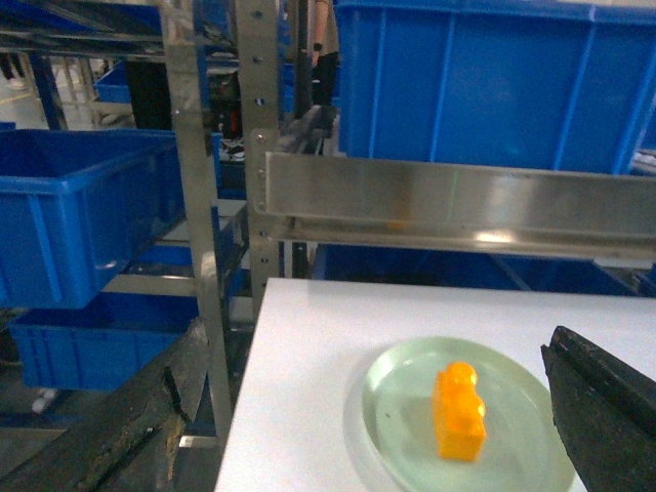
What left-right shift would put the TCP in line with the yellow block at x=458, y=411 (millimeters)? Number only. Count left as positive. -87
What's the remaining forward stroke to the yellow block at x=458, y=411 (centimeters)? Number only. 13.8
